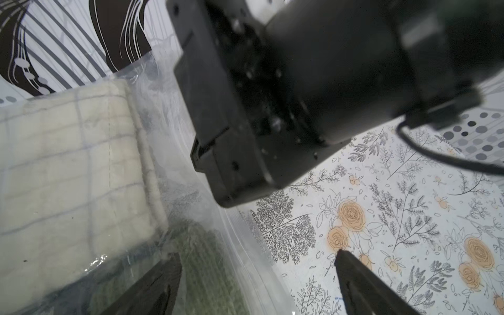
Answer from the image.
am i left of the cream checked cloth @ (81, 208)
Answer in JSON.
=> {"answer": false}
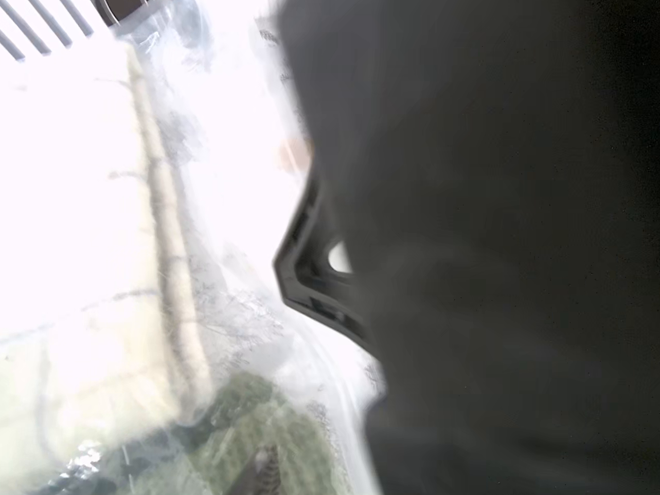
am i left of the cream checked cloth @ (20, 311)
Answer in JSON.
=> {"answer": false}
